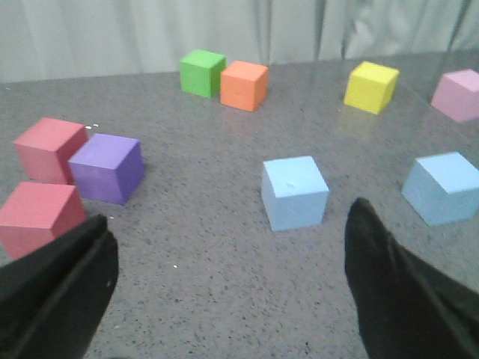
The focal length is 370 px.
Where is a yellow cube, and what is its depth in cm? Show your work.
Location: (371, 85)
Edges: (364, 110), (377, 64)
Span in the image = √((377 − 364)² + (110 − 64)²) = 48 px
Actual span ≈ 8.1 cm
Distance = focal length × actual span / span in the image = 370 × 8.1 / 48 = 62.4 cm
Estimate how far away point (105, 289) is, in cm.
9.5
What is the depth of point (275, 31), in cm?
72.9
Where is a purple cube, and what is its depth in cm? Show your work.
Location: (107, 166)
Edges: (68, 161), (144, 174)
Span in the image = √((144 − 68)² + (174 − 161)²) = 77 px
Actual span ≈ 9.6 cm
Distance = focal length × actual span / span in the image = 370 × 9.6 / 77 = 46.1 cm
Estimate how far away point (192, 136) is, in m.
0.573
